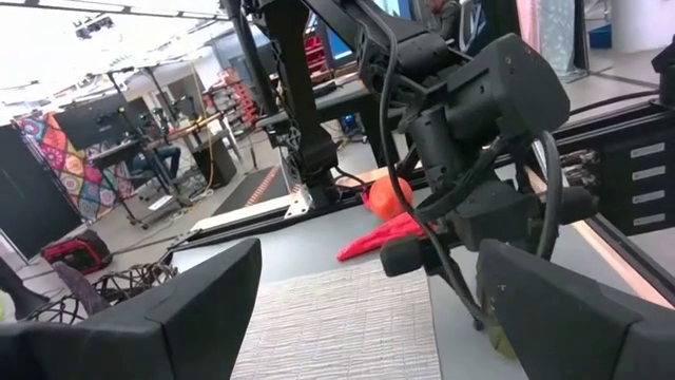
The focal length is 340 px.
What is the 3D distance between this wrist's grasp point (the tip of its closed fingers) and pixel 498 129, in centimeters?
17.0

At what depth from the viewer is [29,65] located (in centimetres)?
383.1

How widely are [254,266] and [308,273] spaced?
1.351 ft

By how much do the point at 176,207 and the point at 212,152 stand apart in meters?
0.770

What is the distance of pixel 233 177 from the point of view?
14.156 feet

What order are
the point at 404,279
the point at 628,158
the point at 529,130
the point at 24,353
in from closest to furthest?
1. the point at 24,353
2. the point at 529,130
3. the point at 404,279
4. the point at 628,158

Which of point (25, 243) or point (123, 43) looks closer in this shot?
point (25, 243)

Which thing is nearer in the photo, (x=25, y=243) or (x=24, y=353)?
(x=24, y=353)

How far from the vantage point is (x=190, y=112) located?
4456 millimetres

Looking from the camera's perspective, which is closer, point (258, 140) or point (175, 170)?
point (175, 170)

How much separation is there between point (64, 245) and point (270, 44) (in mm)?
3804

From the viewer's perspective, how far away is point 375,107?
0.985m

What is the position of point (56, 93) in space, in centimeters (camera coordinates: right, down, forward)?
(-339.0, -118.9, 403.1)

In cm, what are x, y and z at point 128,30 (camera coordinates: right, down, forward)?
(-263.0, -201.7, 418.5)

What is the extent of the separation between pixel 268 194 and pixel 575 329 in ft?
10.993

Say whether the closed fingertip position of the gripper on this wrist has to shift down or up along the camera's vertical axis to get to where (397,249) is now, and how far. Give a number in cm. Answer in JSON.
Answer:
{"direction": "down", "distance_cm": 3.1}

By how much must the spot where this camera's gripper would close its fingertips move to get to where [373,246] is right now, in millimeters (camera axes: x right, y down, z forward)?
(37, 56, 374)

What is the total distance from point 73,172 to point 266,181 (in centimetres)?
254.8

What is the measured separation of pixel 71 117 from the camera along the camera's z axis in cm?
345.7

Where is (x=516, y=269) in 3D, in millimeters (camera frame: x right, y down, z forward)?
(45, 19, 86)

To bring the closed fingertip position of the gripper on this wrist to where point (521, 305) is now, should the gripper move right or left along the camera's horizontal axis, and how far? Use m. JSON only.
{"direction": "right", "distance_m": 0.035}

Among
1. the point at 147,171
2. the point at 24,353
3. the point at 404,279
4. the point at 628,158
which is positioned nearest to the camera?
the point at 24,353

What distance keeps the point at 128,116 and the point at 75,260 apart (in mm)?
1560

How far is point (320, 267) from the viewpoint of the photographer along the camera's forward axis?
0.500 m

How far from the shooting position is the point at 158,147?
4.046 metres

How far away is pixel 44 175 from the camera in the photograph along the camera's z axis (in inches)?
156.12

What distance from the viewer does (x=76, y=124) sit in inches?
137.53
